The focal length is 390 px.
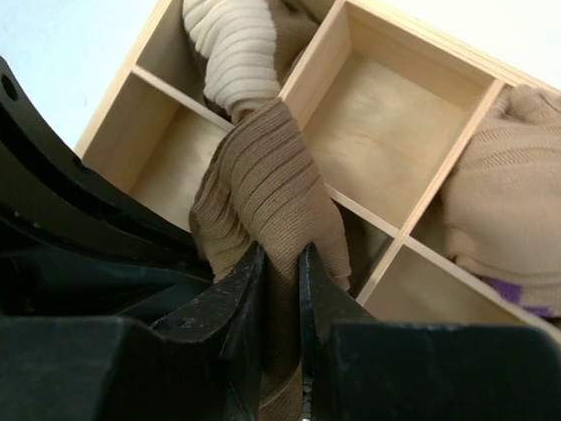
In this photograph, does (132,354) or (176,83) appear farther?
(176,83)

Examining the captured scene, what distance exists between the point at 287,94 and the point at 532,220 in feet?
0.368

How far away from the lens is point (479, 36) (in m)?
0.195

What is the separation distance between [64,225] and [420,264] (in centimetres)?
16.3

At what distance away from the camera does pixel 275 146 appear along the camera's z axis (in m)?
0.134

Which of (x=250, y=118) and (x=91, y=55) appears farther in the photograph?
(x=91, y=55)

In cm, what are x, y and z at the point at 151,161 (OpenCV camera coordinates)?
(-7.8, -3.0, 23.9)

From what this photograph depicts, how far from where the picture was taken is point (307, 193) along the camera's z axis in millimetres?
133

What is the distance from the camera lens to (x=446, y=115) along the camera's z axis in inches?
7.78

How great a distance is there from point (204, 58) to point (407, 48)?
9.8 centimetres

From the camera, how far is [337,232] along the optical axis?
0.140 metres

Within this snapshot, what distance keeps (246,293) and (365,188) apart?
127 millimetres

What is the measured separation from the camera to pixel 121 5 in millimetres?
249

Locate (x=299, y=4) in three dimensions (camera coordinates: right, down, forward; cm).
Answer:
(0.9, -10.0, 18.8)

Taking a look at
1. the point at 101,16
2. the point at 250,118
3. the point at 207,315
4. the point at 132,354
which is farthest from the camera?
the point at 101,16

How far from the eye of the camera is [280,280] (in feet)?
0.415

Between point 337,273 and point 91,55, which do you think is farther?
point 91,55

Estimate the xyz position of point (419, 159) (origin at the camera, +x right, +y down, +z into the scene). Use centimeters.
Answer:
(7.3, -2.7, 20.0)

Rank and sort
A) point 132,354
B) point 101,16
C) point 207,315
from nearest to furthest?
point 132,354 → point 207,315 → point 101,16

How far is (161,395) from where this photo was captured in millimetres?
47

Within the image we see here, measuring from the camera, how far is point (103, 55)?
0.252 m

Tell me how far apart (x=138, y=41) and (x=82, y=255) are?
116 mm
